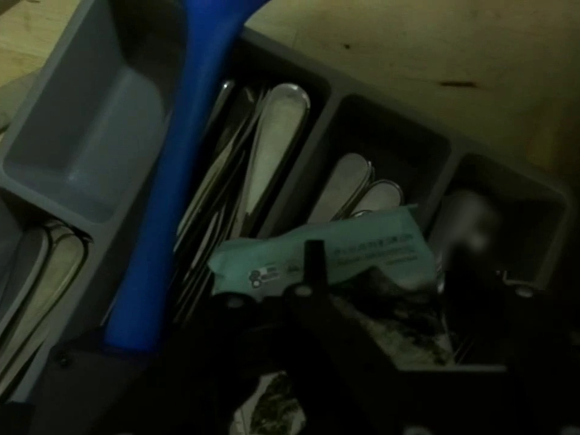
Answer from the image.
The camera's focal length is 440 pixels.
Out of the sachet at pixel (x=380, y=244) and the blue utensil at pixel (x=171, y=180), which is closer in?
The sachet.
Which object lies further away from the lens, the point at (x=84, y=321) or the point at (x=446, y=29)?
The point at (x=446, y=29).
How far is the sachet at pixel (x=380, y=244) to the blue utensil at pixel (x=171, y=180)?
0.10 m.
